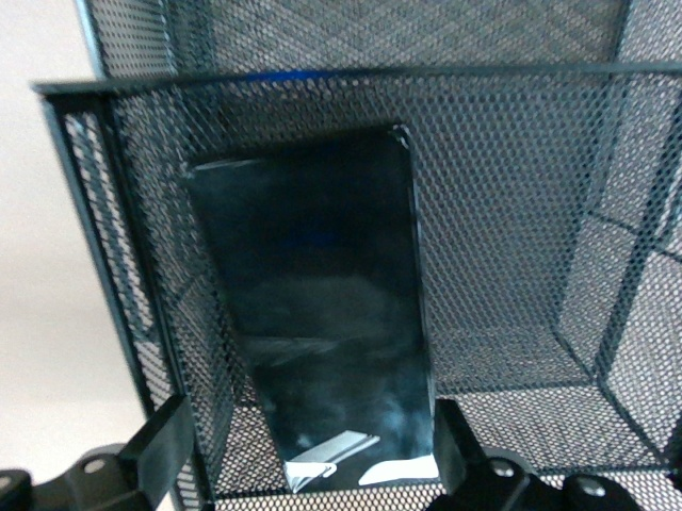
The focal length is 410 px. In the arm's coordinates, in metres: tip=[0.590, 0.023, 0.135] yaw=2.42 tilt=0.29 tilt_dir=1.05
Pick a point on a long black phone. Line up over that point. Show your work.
Long black phone: pixel (320, 319)
Going straight down, the gripper lands at: (316, 396)
Offset right in the image ≈ 0.002 m
Offset up in the image ≈ 0.038 m
Image right, in the arm's axes = (cos(yaw), sin(yaw)) = (cos(2.42), sin(2.42)) = (-0.751, 0.661)
Image up, in the arm's axes = (-sin(yaw), cos(yaw)) = (-0.661, -0.751)
Move = offset right × image right + offset up × image up = 0.002 × (-0.751, 0.661) + 0.038 × (-0.661, -0.751) = (-0.027, -0.027) m
New position = tip + move = (0.590, 0.023) + (-0.027, -0.027) = (0.563, -0.004) m
Length of the move = √((-0.027)² + (-0.027)²) = 0.038 m
Lined up already (within 0.02 m)? 0.038 ≥ 0.02, so no
